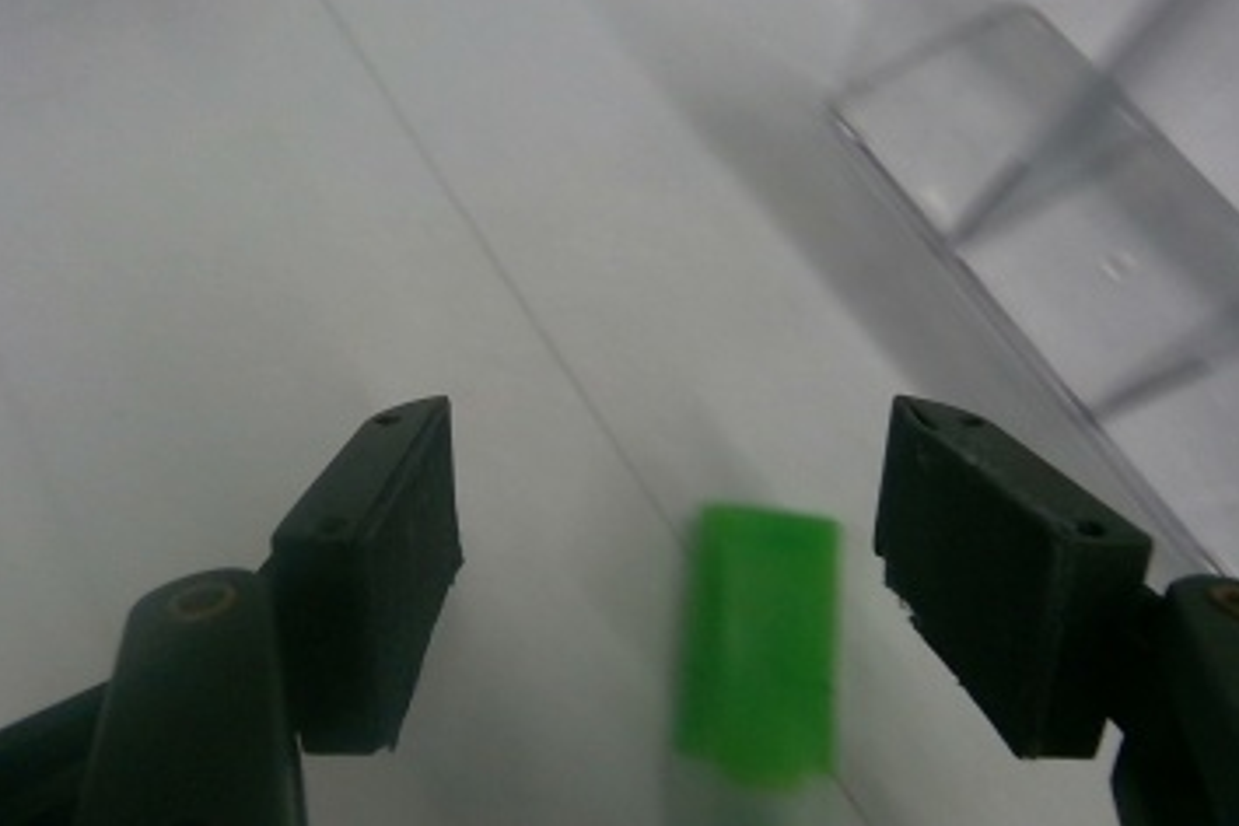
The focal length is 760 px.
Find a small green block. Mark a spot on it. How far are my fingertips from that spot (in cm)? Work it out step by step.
Where the fingertips would meet: pixel (660, 453), depth ≈ 11.2 cm
Small green block: pixel (757, 642), depth ≈ 11.6 cm
Forward = object depth - fingertip depth = 11.6 - 11.2 = 0.4 cm
Right of the fingertips ≈ 1.5 cm
Down from the fingertips ≈ 2.9 cm
Distance = √(forward² + right² + down²) = √(0.4² + 1.5² + 2.9²) = 3.3 cm
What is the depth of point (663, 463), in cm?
13.9
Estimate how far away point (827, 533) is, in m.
0.12
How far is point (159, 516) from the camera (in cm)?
13.6
